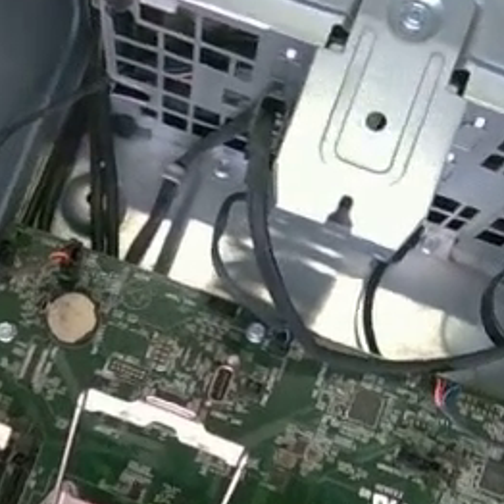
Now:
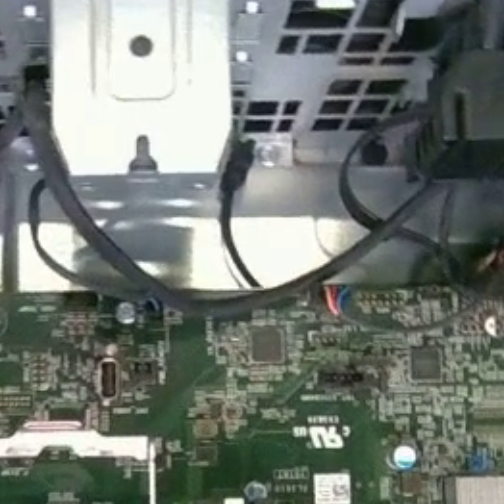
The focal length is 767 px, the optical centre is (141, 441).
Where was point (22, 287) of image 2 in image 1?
[172, 275]
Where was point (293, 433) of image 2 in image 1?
[358, 492]
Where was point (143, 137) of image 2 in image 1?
[348, 198]
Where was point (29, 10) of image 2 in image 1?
[291, 53]
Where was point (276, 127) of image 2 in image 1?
[446, 223]
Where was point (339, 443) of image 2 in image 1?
out of view
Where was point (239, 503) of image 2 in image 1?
out of view
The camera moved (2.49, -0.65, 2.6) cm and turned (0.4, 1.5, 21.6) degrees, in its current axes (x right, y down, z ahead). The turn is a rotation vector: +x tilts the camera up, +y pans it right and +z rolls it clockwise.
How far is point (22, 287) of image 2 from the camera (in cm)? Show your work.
Same point in image 1: (172, 275)
Lens distortion: small
Corrected for the turn = (172, 275) rotated by (-0.4, -1.5, -21.6) degrees = (90, 284)
Parallax in x = 90 - 22 = 68 px
Pixels from centre = 90 - 141 = -51 px
Depth = (focal length * move right - pixels from centre * move ahead) / parallax = (767 * 2.49 - (-51) * 2.6) / 68 = (1909.83 - (-132.6)) / 68 = 2042.43 / 68 = 30.0 cm
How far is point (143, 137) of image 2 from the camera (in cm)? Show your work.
Same point in image 1: (348, 198)
Lens distortion: small
Corrected for the turn = (348, 198) rotated by (-0.4, -1.5, -21.6) degrees = (225, 150)
Parallax in x = 225 - 143 = 82 px
Pixels from centre = 225 - 141 = 84 px
Depth = (focal length * move right - pixels from centre * move ahead) / parallax = (767 * 2.49 - 84 * 2.6) / 82 = (1909.83 - 218.4) / 82 = 1691.43 / 82 = 20.6 cm
